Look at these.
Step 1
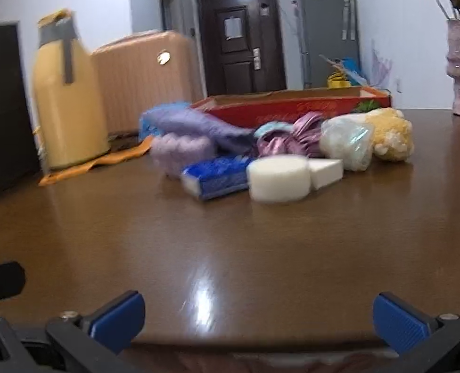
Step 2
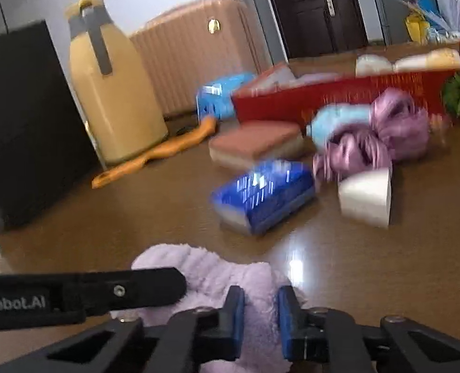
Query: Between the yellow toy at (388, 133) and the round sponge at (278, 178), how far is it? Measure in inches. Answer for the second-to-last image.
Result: Approximately 6.4 in.
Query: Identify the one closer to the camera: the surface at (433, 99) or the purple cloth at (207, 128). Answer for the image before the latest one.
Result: The purple cloth at (207, 128).
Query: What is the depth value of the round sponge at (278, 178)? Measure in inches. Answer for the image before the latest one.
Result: Approximately 12.6 in.
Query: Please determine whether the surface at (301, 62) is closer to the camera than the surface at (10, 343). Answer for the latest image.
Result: No.
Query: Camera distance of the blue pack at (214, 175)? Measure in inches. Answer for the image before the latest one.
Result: Approximately 13.9 in.
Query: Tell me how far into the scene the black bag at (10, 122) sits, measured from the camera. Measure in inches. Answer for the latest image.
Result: Approximately 20.2 in.
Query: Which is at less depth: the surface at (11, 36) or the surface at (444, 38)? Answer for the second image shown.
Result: The surface at (11, 36).
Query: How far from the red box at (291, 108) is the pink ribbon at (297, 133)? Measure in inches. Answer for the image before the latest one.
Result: Approximately 3.2 in.
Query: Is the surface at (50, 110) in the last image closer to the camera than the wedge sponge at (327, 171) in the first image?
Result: No.
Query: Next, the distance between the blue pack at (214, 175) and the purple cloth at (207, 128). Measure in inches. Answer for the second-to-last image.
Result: Approximately 2.7 in.
